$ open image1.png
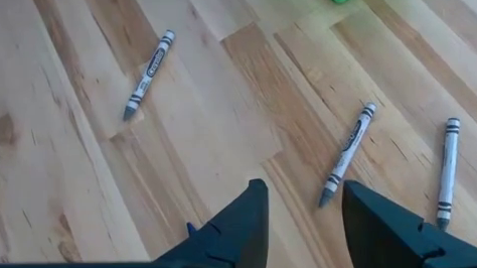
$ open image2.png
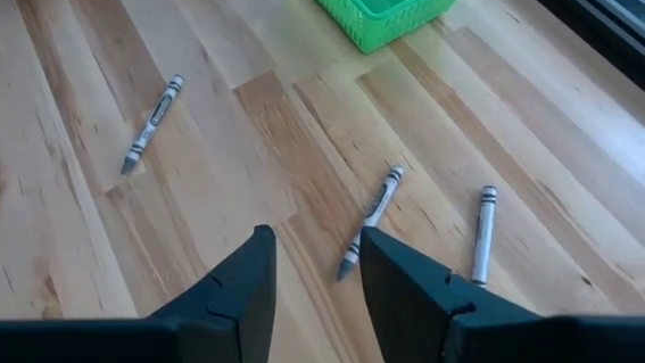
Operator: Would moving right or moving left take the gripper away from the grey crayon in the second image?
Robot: right
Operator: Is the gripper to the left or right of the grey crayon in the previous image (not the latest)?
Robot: right
